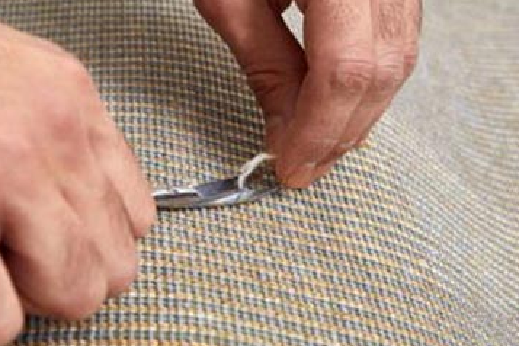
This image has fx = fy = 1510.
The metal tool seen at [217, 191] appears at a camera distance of 0.53 m.
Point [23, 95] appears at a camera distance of 0.45 m.
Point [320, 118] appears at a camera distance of 0.53 m.
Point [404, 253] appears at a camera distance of 0.53 m.
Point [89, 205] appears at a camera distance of 0.45 m.
